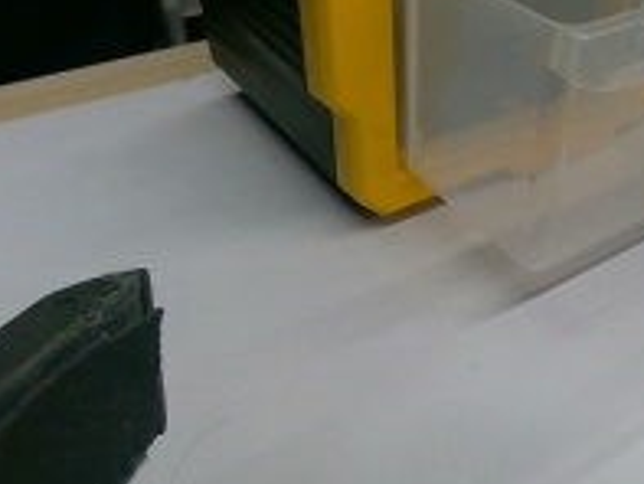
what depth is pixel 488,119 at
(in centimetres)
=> 21.0 centimetres.
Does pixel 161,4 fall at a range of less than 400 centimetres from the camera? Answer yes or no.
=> Yes.
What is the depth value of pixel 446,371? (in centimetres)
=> 22.1 centimetres.
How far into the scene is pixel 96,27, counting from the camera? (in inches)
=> 60.9 inches.
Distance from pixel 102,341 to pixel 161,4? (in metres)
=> 1.614 metres.
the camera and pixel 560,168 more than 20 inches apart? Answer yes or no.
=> No.
